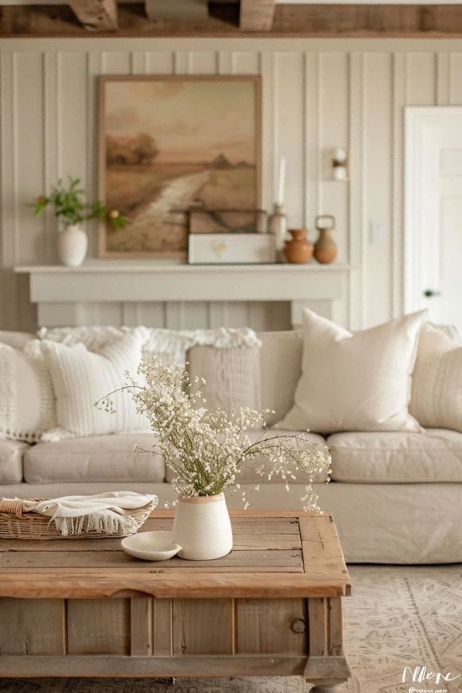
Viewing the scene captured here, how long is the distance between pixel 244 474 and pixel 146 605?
131 cm

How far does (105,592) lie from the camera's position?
1667 millimetres

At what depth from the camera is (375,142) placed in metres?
5.09

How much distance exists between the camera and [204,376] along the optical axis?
11.5 feet

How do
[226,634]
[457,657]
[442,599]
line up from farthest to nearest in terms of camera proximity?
[442,599] → [457,657] → [226,634]

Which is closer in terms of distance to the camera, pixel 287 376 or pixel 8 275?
pixel 287 376

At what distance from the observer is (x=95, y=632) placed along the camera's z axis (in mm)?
1692

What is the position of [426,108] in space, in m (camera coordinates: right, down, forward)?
(1.22, -1.49, 5.05)

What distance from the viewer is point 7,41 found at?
4.99 metres

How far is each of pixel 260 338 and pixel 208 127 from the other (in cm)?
193

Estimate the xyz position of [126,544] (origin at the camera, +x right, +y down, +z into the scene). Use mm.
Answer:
(-244, 463, 1888)

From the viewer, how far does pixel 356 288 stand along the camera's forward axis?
515 centimetres

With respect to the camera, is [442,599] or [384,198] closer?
[442,599]

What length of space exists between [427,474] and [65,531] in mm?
1477

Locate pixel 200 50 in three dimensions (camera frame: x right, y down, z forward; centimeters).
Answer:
(-19, -184, 502)

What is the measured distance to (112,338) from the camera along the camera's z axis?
3.50 meters

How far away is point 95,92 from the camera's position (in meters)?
5.07

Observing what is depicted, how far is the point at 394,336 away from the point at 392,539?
2.68 feet

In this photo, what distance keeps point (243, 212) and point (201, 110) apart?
682 mm

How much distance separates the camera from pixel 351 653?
218cm

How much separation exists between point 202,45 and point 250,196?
0.97 meters

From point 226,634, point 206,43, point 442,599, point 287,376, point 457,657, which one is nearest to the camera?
point 226,634
